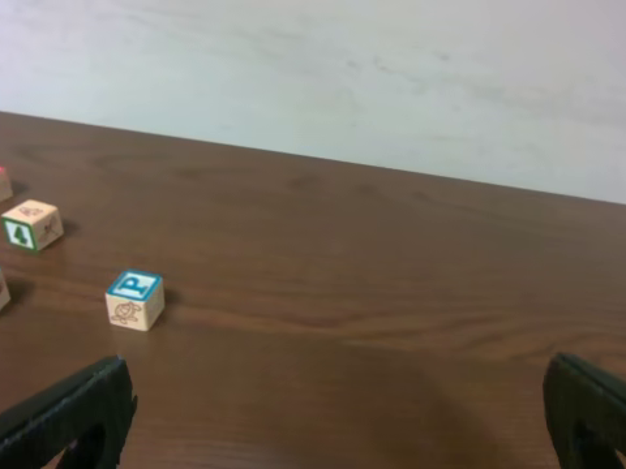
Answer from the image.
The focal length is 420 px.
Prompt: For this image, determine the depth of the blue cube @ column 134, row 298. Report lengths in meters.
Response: 0.303 meters

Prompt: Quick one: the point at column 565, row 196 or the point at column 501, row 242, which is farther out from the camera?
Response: the point at column 565, row 196

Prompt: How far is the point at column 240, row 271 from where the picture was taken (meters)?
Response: 0.391 meters

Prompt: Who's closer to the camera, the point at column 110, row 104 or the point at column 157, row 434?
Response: the point at column 157, row 434

